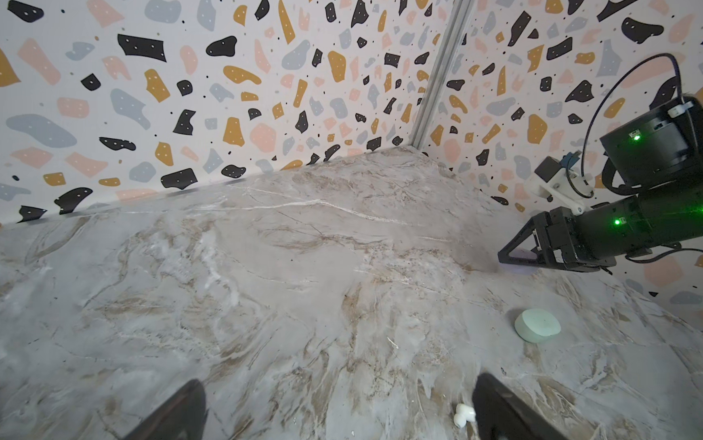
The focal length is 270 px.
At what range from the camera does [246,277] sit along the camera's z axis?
36.7 cm

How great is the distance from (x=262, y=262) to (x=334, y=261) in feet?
0.36

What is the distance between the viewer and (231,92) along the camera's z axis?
47.8cm

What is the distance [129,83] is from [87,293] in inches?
10.80

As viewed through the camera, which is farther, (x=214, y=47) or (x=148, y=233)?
(x=214, y=47)

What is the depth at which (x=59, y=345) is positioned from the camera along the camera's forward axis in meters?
0.26

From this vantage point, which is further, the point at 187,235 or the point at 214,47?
the point at 214,47

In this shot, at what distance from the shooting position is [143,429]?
6.5 centimetres

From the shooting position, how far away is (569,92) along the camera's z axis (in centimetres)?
61.1

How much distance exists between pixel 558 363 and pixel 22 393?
1.983 ft

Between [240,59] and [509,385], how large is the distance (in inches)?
23.43

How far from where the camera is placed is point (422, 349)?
344 millimetres

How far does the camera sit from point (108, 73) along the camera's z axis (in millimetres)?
365

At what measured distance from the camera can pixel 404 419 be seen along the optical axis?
278mm

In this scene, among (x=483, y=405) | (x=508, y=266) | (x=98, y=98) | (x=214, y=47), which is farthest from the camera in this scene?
(x=508, y=266)

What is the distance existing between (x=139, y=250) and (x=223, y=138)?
0.24m

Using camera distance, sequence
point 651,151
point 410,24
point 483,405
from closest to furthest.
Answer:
point 483,405 → point 651,151 → point 410,24

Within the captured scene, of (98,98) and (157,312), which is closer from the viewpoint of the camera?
(157,312)

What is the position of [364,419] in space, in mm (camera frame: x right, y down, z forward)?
(13, 194, 269)

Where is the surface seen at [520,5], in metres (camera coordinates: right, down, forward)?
(0.361, -0.428, 0.639)

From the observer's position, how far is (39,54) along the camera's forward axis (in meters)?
0.32

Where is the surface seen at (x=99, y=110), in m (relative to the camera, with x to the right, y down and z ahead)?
(-0.356, -0.144, 0.376)

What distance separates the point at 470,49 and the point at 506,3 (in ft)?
0.33
